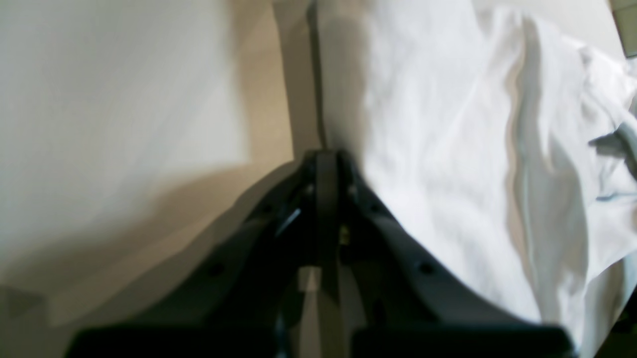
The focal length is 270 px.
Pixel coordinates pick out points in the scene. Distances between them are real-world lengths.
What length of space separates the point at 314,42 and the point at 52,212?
12.2 centimetres

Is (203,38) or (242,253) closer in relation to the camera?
(242,253)

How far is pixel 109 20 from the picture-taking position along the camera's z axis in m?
0.093

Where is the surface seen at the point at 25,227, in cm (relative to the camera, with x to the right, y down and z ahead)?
(-9.2, 1.4, 8.2)

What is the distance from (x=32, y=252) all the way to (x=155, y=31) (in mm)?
85

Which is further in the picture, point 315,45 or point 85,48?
point 315,45

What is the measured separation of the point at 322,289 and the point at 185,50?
109 mm

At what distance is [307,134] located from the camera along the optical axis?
0.125 meters

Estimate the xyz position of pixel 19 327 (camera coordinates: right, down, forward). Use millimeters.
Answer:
(-94, 45, 81)

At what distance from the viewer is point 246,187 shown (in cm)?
11.1

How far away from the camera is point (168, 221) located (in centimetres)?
9.9

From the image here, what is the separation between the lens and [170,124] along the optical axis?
0.329ft

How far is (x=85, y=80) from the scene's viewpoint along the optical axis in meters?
0.090

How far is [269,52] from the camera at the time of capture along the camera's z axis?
0.394 feet

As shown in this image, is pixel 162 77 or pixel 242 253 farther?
pixel 162 77

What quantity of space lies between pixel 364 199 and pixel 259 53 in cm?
7.9

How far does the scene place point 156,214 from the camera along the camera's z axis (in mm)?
97

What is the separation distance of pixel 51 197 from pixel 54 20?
58 millimetres

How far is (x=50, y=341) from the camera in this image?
84mm

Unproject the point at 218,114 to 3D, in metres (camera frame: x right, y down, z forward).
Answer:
(-0.042, -0.027, 0.108)

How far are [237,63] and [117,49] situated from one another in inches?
1.62
